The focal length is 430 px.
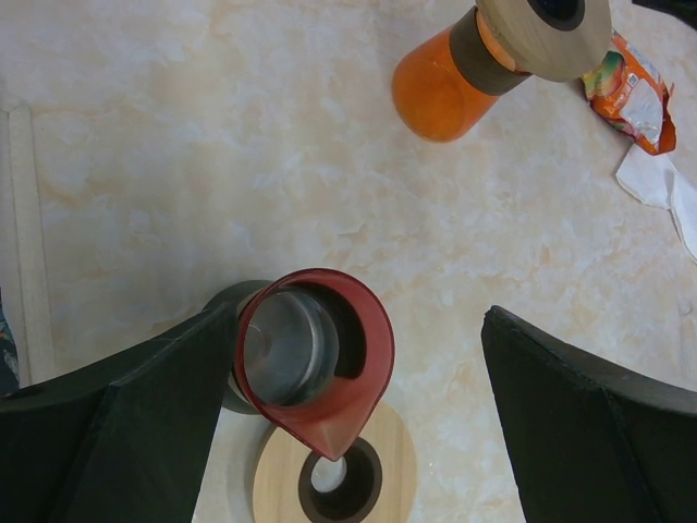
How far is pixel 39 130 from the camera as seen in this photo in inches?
10.43

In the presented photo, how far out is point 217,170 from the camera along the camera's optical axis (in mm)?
308

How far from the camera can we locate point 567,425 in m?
0.09

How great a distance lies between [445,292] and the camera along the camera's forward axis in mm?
377

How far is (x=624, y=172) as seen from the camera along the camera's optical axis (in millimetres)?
513

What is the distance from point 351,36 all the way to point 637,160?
15.60 inches

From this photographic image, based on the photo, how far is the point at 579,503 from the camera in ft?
0.27

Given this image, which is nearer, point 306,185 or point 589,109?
point 306,185

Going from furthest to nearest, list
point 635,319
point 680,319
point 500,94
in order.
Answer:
1. point 680,319
2. point 635,319
3. point 500,94

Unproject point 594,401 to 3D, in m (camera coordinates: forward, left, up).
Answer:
(0.078, -0.044, -0.026)

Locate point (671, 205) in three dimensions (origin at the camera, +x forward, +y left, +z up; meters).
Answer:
(0.548, -0.414, 0.074)

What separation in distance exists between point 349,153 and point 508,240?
182 millimetres

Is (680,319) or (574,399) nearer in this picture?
(574,399)

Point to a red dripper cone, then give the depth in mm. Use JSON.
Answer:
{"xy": [327, 360], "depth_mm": 265}

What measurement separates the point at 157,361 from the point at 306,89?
11.97 inches

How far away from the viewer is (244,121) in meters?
0.32

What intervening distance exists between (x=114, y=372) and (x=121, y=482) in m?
0.02

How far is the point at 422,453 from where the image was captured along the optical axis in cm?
34.2

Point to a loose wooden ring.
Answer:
(332, 479)
